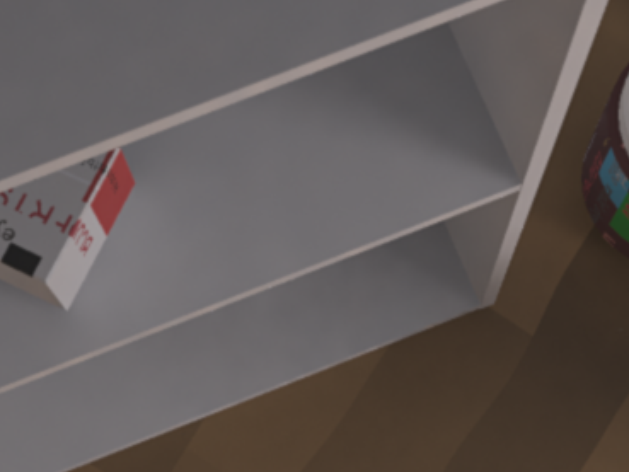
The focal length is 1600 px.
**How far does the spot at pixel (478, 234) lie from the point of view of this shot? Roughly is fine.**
63 cm.

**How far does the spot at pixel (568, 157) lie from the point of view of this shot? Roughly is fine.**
71 cm.

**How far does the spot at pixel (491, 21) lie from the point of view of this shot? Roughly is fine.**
48 cm.

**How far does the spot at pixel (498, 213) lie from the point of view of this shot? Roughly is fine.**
57 cm.

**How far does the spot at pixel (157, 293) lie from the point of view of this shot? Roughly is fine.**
51 cm.

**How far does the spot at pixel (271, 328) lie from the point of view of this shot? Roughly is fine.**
68 cm.

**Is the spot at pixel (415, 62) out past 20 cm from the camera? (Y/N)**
Y.

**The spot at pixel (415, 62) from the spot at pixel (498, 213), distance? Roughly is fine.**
7 cm.

